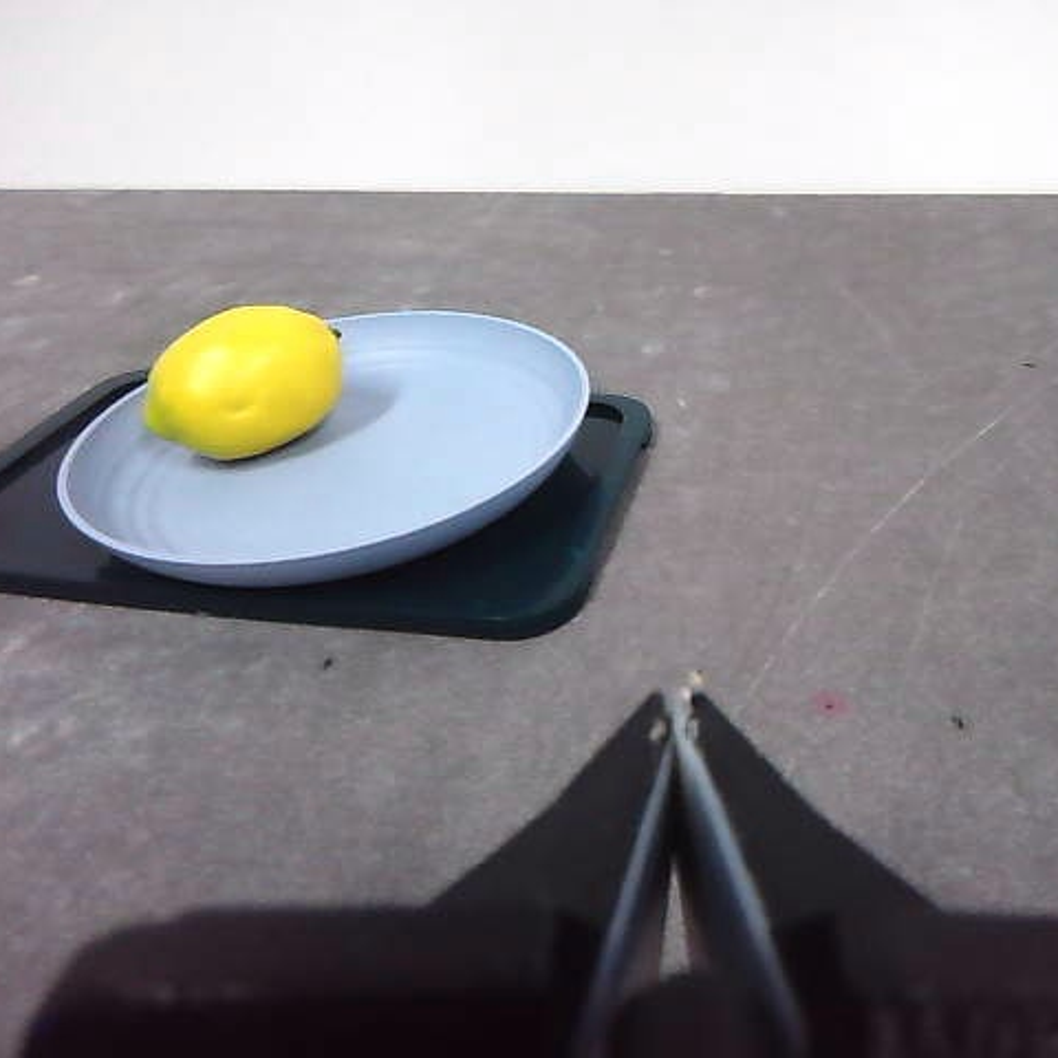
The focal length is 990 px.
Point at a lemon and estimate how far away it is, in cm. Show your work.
Location: (250, 375)
Edges: (242, 307), (242, 457)
Size in pixels = 457 − 307 = 150 px
True size ≈ 6.1 cm
Depth = focal length × true size ÷ size in pixels = 990 × 6.1 ÷ 150 = 40.3 cm
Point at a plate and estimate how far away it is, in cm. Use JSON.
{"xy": [461, 406], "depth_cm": 43.8}
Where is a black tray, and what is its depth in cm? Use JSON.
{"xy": [519, 578], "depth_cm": 34.7}
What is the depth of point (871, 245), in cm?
63.0
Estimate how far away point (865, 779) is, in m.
0.27
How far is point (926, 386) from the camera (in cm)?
46.8
